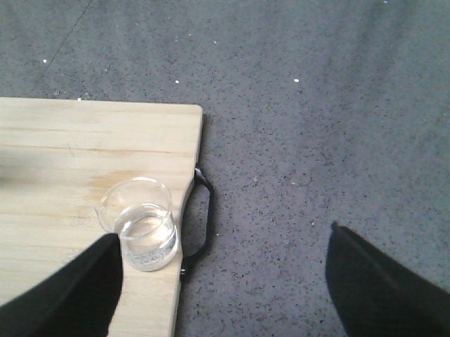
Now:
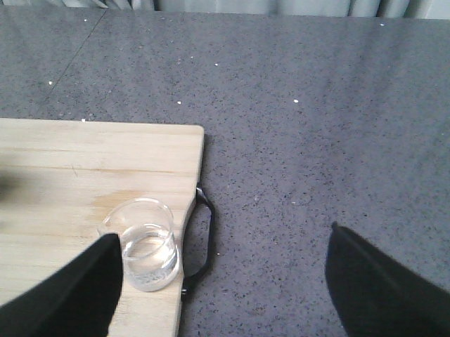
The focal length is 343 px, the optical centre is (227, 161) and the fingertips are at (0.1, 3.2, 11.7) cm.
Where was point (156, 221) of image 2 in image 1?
[155, 201]
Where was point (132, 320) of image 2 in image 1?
[131, 299]
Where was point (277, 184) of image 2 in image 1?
[276, 165]
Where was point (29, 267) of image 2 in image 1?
[28, 247]
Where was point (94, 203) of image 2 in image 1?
[91, 184]
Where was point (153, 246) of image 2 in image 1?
[151, 226]
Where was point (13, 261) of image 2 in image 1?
[11, 242]
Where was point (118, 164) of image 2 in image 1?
[115, 144]
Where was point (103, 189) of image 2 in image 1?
[100, 170]
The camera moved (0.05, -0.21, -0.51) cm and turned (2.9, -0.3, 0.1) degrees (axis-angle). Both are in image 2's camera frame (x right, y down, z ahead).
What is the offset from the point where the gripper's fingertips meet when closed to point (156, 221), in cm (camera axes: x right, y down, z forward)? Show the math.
Match in image 1: (155, 201)
Lens distortion: small
Without the rotation = (155, 201) rotated by (-2.9, 0.3, -0.1) degrees = (156, 219)
Shift in y = 219 - 221 = -2 px, too small to triangulate
Depth ≈ 27.6 cm
Right of the camera = (x - centre x) × depth / focal length = (156 - 227) × 27.6 / 343 = -5.7 cm
Down from the camera = (y - centre y) × depth / focal length = (221 - 161) × 27.6 / 343 = 4.8 cm
From the fingertips = (right, down, depth) - fingertips = (-5.7, 4.8, 27.6) - (0.1, 3.2, 11.7) = (-5.8, 1.6, 15.9) cm
Between the fingers? no
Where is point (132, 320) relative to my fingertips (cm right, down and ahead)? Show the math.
Match in image 1: (131, 299)
Lens distortion: small
Without the rotation = (131, 299) rotated by (-2.9, 0.3, -0.1) degrees = (131, 320)
Shift in x = 131 - 132 = -1 px, too small to triangulate
Depth ≈ 25.2 cm
Right of the camera = (x - centre x) × depth / focal length = (132 - 227) × 25.2 / 343 = -7.0 cm
Down from the camera = (y - centre y) × depth / focal length = (320 - 161) × 25.2 / 343 = 11.7 cm
From the fingertips = (right, down, depth) - fingertips = (-7.0, 11.7, 25.2) - (0.1, 3.2, 11.7) = (-7.1, 8.5, 13.5) cm
Between the fingers? no
